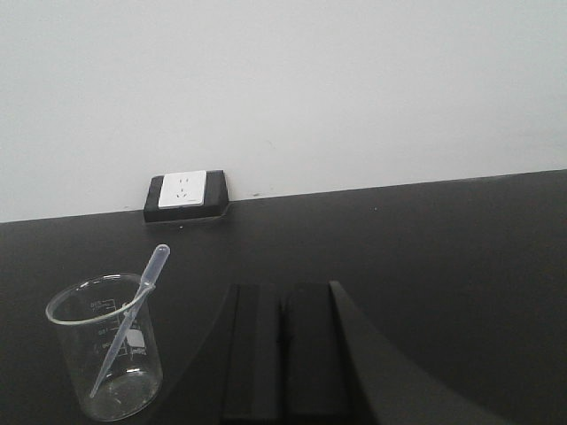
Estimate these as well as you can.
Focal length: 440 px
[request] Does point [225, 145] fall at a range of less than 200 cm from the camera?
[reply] yes
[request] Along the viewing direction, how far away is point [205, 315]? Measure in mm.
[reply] Looks like 482 mm.
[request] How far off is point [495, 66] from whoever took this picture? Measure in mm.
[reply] I'd estimate 803 mm.
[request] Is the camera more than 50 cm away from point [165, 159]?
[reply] yes
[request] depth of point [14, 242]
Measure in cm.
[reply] Point [14, 242] sits about 80.8 cm away.
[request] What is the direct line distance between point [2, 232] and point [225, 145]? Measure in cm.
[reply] Somewhere around 47.7 cm.
